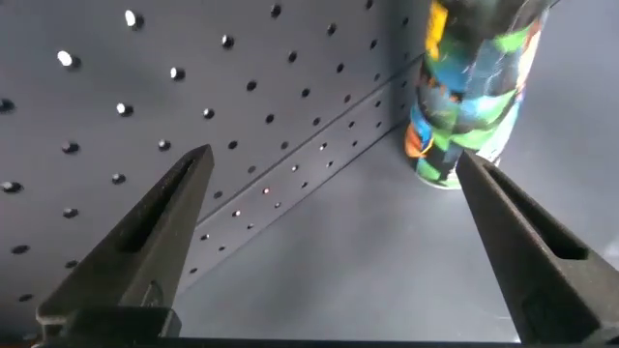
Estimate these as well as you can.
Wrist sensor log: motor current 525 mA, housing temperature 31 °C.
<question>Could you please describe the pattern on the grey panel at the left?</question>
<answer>The grey panel is covered with rows of small round holes.</answer>
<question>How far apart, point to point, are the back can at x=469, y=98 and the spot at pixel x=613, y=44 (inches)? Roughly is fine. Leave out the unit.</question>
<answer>8</answer>
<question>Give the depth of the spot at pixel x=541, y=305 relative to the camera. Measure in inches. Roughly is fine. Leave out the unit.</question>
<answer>3</answer>
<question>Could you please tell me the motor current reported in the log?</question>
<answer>The reported motor current is 525 mA.</answer>
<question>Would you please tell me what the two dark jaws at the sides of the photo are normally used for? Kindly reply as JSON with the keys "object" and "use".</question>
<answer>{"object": "gripper jaws", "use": "grasping and holding objects"}</answer>
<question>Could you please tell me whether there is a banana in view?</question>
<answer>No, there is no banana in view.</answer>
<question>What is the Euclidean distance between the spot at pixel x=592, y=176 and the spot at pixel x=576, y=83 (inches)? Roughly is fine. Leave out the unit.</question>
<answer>3</answer>
